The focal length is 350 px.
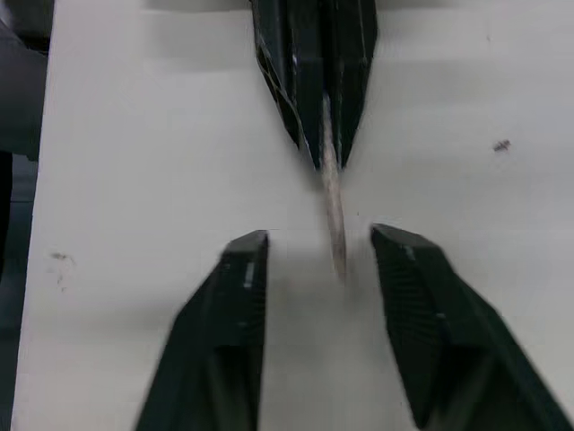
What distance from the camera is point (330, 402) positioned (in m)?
0.08

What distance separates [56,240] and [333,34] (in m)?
0.11

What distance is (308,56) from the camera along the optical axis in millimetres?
94

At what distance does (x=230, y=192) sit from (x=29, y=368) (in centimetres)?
8.0

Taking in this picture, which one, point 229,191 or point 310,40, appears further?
point 229,191

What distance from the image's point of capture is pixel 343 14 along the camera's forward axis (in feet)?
0.32

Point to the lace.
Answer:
(333, 216)

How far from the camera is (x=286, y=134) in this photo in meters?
0.12

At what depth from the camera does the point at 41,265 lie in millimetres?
111

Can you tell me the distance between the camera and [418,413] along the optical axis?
0.07m

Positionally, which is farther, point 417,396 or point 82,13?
point 82,13

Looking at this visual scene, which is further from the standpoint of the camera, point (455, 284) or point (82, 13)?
point (82, 13)

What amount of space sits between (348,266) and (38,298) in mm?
97

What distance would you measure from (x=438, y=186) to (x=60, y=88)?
0.458 feet

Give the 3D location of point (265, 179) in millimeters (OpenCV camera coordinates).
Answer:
(-7, -11, 118)

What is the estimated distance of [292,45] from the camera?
0.311ft

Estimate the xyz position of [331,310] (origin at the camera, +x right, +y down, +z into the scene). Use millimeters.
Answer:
(13, 28, 101)

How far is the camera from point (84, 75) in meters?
0.13
